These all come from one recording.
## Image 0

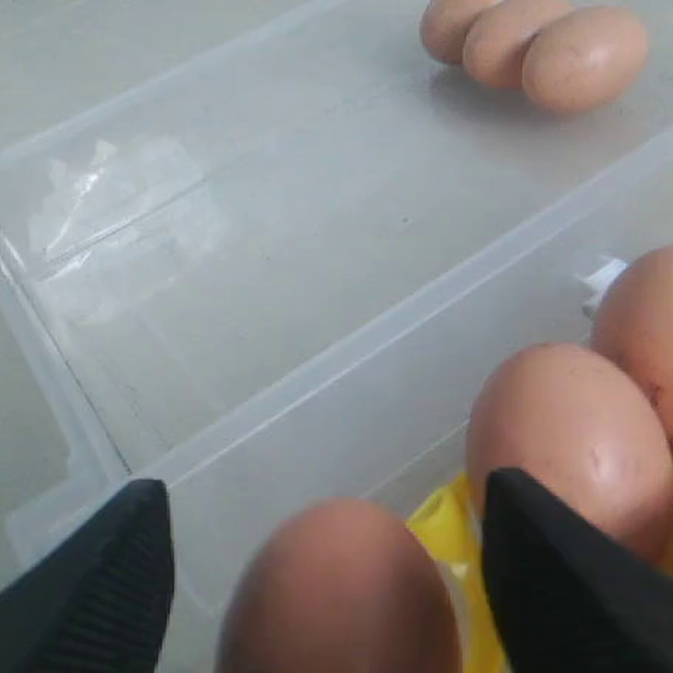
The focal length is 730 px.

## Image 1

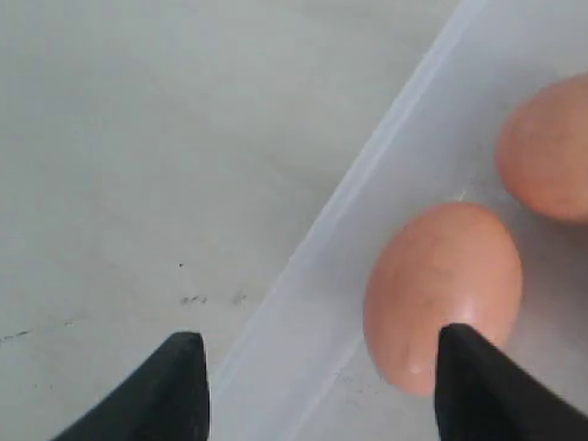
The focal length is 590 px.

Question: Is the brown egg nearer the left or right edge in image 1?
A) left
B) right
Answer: B) right

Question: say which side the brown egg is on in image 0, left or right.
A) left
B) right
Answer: B) right

